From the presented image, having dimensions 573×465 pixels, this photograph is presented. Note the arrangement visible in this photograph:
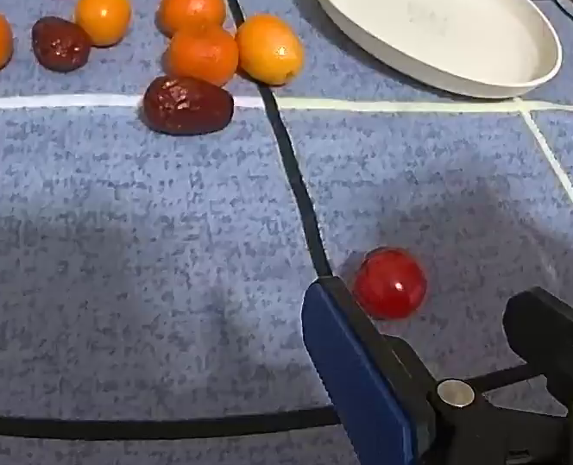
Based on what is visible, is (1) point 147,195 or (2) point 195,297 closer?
(2) point 195,297

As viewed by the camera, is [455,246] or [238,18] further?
[238,18]

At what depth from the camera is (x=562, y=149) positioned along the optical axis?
300mm

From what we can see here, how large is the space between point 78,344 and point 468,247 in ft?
0.559

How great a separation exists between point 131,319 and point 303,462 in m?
0.079

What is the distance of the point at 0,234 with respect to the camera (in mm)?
187

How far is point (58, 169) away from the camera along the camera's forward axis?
21.0 centimetres

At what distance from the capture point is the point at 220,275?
20.1 cm

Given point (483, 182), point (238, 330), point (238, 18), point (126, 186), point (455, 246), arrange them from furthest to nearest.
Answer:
point (238, 18) → point (483, 182) → point (455, 246) → point (126, 186) → point (238, 330)

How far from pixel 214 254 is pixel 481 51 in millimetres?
250

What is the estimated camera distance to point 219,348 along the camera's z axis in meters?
0.185

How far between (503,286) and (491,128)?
0.351 ft

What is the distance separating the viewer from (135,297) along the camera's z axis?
188 mm

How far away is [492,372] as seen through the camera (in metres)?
0.203

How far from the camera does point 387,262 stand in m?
0.200

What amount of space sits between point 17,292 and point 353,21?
8.77 inches

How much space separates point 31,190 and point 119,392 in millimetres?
94

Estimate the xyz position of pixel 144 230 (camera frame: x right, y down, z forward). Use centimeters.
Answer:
(-5.6, 0.0, 20.5)

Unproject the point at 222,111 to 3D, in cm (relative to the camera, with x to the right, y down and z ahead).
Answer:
(-2.8, -5.4, 23.4)

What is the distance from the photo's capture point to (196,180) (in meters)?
0.226

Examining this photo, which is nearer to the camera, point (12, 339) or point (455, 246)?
point (12, 339)

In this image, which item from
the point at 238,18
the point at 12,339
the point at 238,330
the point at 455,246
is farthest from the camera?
the point at 238,18

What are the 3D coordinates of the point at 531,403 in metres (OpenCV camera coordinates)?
(0.106, 0.073, 0.199)
